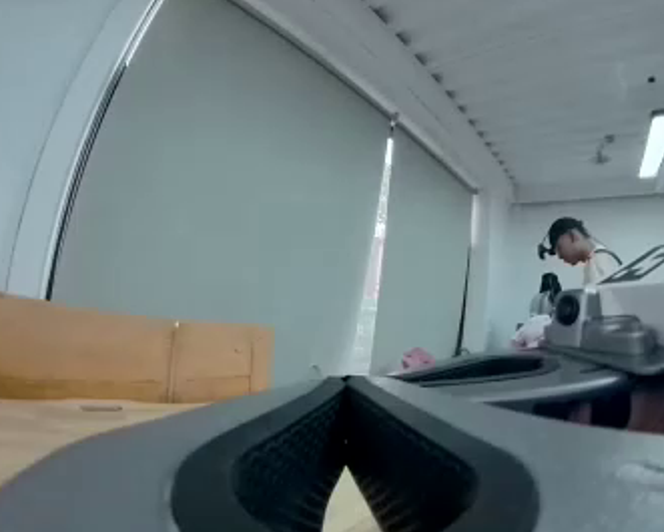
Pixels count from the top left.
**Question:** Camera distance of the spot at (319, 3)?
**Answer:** The camera is 4.5 feet from the spot at (319, 3).

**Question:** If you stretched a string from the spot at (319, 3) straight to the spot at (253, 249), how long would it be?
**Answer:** Close to 4.8 feet.

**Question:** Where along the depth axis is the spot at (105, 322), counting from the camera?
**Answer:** The depth is 2.7 feet.

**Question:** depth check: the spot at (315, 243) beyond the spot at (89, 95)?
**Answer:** yep

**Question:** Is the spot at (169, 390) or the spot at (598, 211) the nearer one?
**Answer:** The spot at (169, 390), by the look of it.

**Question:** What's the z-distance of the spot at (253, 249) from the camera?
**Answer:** Estimated at 4.7 feet.

